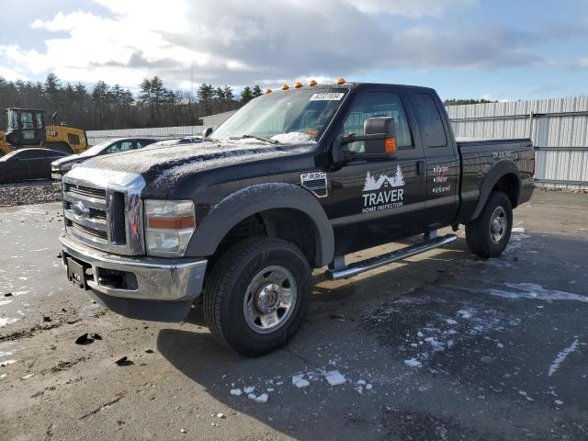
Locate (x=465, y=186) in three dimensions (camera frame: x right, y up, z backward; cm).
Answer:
(197, 39, -538)

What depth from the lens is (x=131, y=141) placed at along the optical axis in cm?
1473

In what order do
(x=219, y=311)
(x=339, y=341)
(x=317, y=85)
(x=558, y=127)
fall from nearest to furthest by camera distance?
(x=219, y=311)
(x=339, y=341)
(x=317, y=85)
(x=558, y=127)

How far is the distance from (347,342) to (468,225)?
305 centimetres

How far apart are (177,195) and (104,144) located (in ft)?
41.0

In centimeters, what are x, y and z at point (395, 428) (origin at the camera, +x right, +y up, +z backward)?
(57, -117, -262)

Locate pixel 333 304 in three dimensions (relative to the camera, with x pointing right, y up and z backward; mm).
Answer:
(384, -826, -4594)

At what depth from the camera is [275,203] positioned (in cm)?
338

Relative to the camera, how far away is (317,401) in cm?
291

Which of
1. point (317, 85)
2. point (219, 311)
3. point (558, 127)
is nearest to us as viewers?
point (219, 311)

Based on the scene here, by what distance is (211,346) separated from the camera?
3.71 meters

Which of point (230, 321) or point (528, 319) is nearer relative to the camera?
point (230, 321)

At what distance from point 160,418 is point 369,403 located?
1261mm

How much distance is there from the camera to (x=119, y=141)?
47.6 feet

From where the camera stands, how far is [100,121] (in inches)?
2825

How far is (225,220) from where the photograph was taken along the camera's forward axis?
3131mm

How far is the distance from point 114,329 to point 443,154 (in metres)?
3.70

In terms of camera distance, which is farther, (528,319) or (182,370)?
(528,319)

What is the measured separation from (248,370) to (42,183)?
1658 cm

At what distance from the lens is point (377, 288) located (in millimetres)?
5070

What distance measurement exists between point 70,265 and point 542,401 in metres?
3.43

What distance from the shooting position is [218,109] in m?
73.0

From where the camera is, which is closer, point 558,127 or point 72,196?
point 72,196
